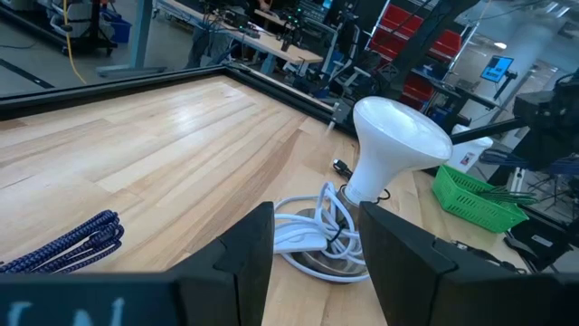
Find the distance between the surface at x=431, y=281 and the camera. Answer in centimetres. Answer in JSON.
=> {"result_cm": 6.1}
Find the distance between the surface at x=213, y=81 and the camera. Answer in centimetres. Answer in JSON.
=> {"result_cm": 70.5}
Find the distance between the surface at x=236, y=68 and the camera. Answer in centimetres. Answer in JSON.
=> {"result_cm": 81.2}
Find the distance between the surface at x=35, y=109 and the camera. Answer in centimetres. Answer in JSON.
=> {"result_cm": 34.9}
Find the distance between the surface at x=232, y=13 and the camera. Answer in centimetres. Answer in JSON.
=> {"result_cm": 224.0}
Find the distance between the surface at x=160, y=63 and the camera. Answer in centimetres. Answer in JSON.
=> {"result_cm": 310.5}
